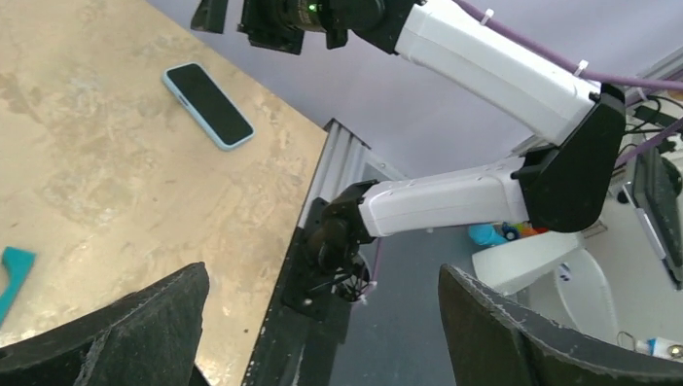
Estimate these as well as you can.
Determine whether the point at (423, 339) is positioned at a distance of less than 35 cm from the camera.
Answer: No
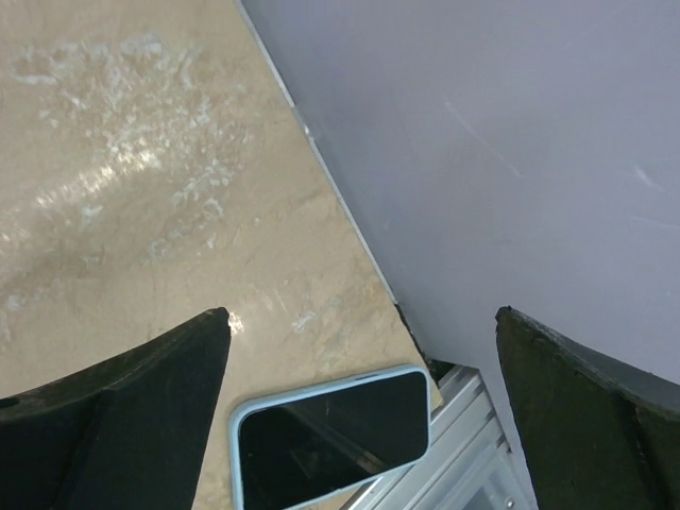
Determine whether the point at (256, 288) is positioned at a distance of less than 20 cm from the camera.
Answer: No
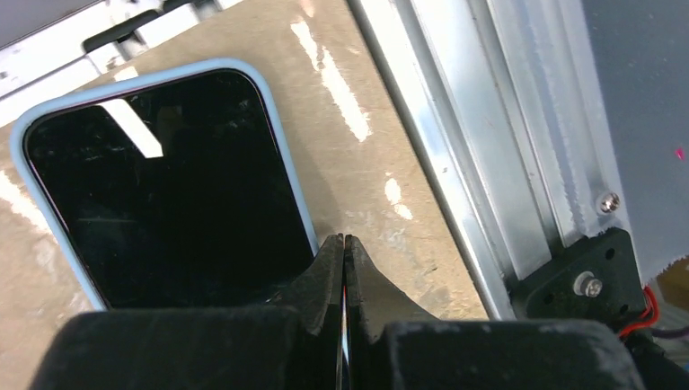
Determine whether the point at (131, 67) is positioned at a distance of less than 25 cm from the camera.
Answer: Yes
